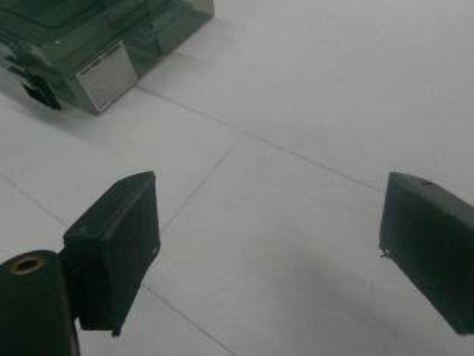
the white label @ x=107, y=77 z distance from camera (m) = 0.189
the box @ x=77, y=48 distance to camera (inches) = 6.7
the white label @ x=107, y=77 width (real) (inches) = 1.3
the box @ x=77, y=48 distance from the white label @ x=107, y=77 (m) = 0.023
